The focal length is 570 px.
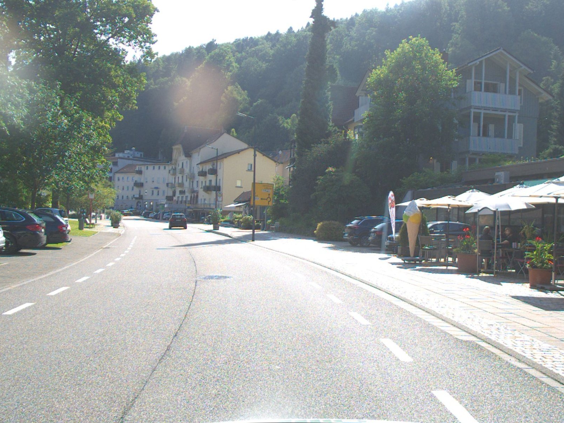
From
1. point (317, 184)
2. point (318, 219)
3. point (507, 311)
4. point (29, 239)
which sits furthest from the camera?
point (317, 184)

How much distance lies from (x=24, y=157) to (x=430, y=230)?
17.6 m

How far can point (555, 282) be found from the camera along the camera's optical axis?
1371cm

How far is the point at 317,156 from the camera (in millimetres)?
44698

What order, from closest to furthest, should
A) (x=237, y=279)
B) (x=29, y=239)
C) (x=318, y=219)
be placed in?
(x=237, y=279)
(x=29, y=239)
(x=318, y=219)

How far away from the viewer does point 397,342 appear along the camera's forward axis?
6695mm

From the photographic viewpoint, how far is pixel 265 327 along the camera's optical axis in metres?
7.72

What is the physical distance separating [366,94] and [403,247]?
103 ft

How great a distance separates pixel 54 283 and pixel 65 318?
4393 mm

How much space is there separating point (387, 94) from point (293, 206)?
46.5 ft

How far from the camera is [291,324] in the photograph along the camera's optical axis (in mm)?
7872

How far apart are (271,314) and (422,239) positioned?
511 inches

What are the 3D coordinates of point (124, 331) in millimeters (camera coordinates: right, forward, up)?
(-2003, 7269, -1456)

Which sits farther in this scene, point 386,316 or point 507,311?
point 507,311

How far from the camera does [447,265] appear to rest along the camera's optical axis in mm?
18093

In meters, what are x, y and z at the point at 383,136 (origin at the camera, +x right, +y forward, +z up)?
(7.50, 41.77, 5.25)

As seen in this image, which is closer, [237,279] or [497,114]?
[237,279]

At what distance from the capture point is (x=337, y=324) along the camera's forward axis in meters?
7.84

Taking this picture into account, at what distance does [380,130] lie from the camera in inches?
1625

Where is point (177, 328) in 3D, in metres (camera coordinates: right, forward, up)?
(-1.38, 7.56, -1.48)

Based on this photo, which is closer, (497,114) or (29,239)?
(29,239)

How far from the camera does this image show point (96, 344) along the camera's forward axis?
6.53 metres

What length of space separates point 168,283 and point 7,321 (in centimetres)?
477
